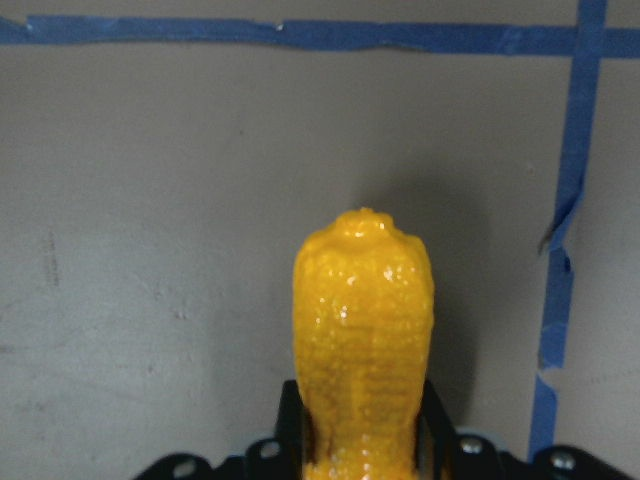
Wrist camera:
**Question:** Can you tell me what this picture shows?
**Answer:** My gripper is at the bottom of the view around a shiny yellow, bumpy object that looks like a toy ear of corn, above a grey surface marked with strips of blue tape.

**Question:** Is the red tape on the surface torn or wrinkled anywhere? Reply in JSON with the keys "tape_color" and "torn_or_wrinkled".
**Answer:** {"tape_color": "blue, not red", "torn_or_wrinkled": true}

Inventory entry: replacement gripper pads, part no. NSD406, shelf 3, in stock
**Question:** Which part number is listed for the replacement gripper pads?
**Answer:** The part number listed is NSD406.

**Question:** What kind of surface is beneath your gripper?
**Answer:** It is a smooth, scuffed grey surface with blue tape stuck on it.

**Question:** What's the camera's distance to point column 471, row 254? Roughly is fine.
**Answer:** 171 mm

